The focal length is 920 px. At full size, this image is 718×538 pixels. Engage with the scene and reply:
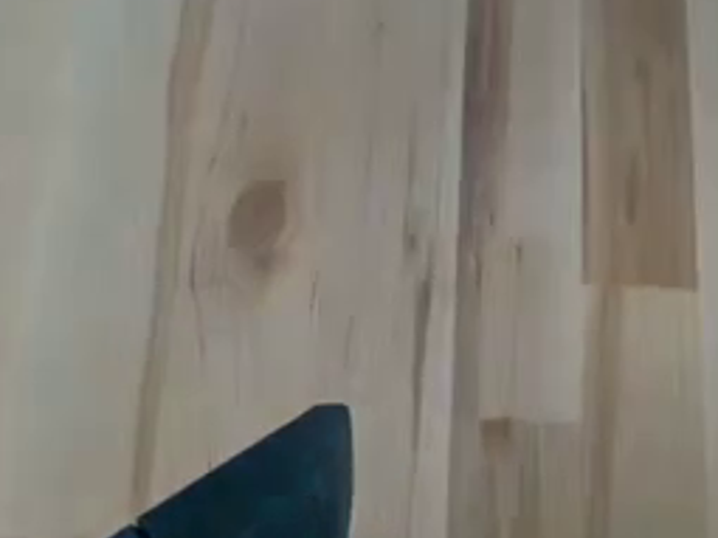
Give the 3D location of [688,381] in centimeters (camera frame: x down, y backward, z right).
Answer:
(3.9, -30.3, 11.5)

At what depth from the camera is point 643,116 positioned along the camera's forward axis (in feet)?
1.083

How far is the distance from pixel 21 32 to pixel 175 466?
0.493 ft

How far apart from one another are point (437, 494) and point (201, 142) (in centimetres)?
13.8

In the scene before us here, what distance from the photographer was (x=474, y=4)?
0.336 meters

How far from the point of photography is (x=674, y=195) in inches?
12.69

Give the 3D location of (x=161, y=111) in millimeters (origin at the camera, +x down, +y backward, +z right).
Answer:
(-52, -312, -63)

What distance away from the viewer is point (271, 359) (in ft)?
0.959

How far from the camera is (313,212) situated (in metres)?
0.308

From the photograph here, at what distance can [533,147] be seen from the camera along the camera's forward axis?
1.057 ft

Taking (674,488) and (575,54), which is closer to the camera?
(674,488)

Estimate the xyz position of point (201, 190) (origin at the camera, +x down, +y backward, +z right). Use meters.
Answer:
(-0.025, -0.306, -0.049)

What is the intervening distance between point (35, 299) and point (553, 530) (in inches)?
6.89

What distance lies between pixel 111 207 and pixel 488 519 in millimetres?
154

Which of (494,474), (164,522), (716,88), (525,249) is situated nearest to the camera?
(164,522)

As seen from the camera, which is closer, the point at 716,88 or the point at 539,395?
the point at 539,395

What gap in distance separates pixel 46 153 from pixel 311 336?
0.101m

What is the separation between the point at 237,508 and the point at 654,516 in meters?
0.245

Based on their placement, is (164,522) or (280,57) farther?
(280,57)

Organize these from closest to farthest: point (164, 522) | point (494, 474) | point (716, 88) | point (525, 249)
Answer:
point (164, 522), point (494, 474), point (525, 249), point (716, 88)

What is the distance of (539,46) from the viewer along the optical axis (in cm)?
33.4

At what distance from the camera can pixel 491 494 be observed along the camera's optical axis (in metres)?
0.286

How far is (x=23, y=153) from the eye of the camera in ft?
0.996
